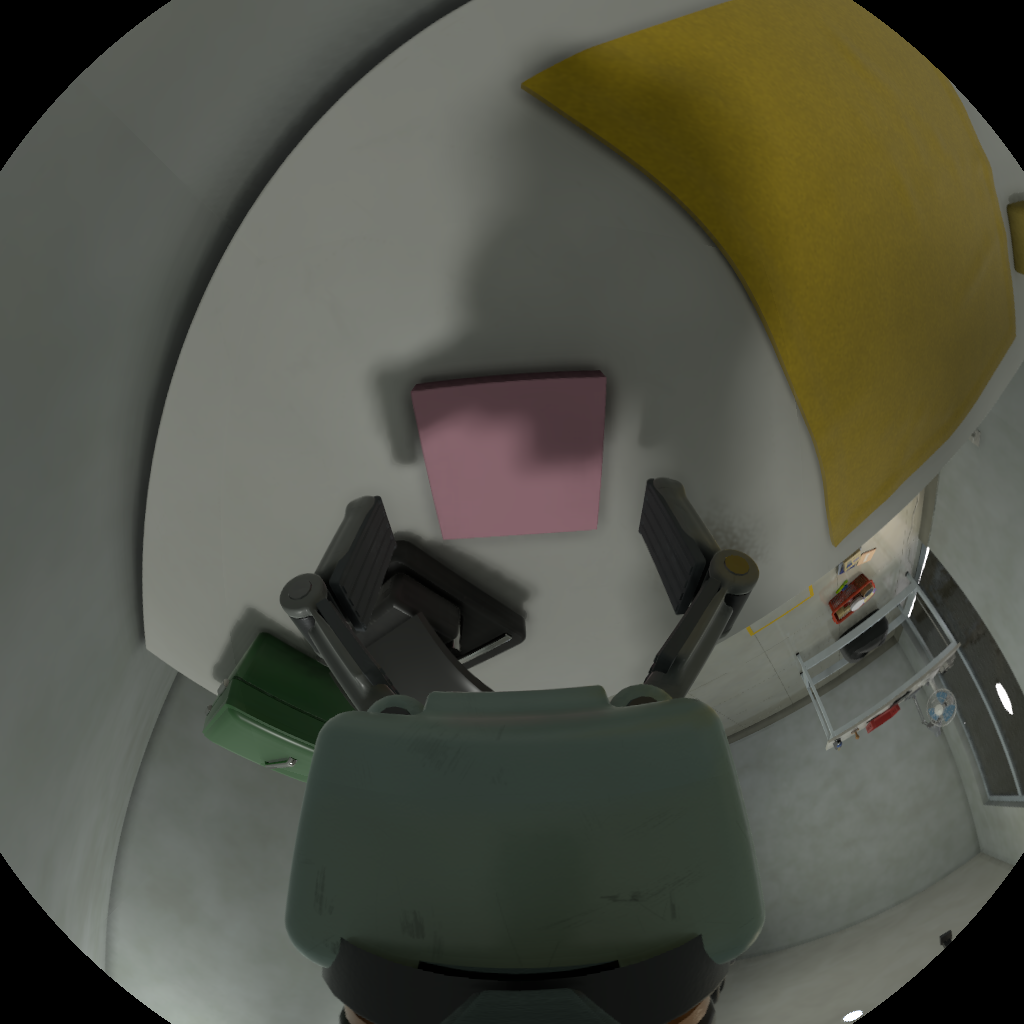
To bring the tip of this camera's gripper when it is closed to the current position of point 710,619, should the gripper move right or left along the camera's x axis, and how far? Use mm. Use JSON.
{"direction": "right", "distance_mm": 46}

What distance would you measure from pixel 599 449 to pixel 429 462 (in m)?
0.072

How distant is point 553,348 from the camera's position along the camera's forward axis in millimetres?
135

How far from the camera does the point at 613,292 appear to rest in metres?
0.121

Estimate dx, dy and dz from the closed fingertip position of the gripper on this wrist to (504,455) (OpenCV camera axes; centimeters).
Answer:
(-0.4, -2.4, 1.7)

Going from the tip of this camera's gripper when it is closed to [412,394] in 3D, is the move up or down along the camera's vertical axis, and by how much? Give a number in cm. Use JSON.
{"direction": "up", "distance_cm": 4.6}

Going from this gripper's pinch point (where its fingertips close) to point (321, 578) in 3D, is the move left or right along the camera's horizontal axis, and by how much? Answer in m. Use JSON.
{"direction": "left", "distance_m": 0.056}

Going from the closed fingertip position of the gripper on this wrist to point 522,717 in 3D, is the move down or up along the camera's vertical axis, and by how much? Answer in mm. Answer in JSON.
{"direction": "down", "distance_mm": 33}

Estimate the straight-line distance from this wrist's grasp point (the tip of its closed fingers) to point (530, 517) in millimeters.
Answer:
37

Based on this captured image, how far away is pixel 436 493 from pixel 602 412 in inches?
3.15

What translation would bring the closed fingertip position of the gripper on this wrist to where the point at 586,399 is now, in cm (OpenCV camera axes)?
(2.8, -4.4, 0.2)

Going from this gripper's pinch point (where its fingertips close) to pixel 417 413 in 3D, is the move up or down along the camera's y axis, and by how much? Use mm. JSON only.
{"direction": "up", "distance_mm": 39}

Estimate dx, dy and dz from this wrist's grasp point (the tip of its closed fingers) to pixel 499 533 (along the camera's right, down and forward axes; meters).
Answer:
(-0.007, 0.010, 0.042)

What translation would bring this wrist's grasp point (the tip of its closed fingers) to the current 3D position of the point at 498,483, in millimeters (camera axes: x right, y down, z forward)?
(-7, -12, 25)

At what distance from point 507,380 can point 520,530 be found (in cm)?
7.3

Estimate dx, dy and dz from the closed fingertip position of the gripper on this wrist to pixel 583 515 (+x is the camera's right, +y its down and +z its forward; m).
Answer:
(0.033, 0.002, 0.036)

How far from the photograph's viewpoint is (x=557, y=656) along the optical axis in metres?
0.267

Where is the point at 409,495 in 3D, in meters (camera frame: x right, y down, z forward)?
(-0.050, -0.008, 0.176)

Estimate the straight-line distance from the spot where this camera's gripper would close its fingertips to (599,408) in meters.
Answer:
0.053

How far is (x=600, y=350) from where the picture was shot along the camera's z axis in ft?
0.445
